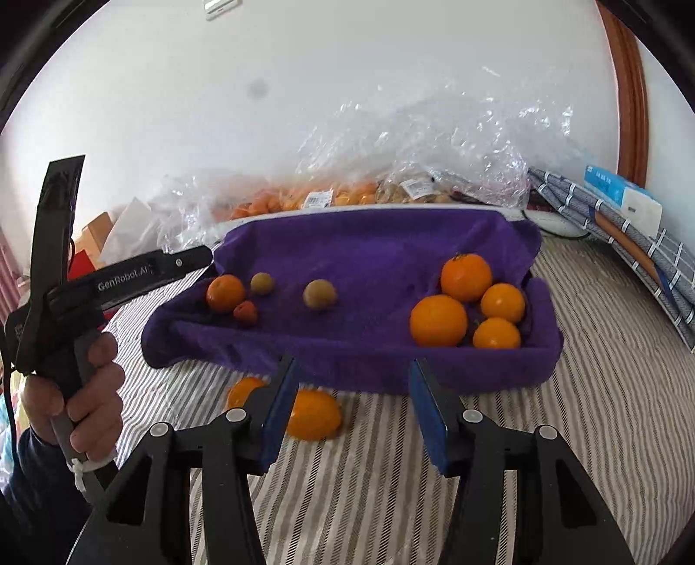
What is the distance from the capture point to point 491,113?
0.822ft

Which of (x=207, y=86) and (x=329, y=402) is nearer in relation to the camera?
(x=329, y=402)

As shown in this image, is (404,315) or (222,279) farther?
(222,279)

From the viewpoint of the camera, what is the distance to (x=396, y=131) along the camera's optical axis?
0.367 metres

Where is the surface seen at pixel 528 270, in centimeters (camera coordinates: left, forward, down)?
(-14.3, 18.3, -2.0)

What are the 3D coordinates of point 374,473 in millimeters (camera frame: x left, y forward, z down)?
(-12, 127, 101)

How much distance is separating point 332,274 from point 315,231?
8.6cm

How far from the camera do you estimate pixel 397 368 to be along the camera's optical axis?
15.2 cm

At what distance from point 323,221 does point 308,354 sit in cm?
20.8

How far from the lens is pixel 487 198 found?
0.286 m

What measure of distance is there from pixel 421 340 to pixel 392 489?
0.320 feet

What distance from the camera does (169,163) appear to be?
49.7cm

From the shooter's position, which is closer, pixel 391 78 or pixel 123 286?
pixel 123 286

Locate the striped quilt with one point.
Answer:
[587, 391]

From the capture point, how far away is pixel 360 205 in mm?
340

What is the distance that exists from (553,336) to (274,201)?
460mm

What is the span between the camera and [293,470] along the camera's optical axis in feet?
0.440

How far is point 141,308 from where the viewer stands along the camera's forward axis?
0.315 meters
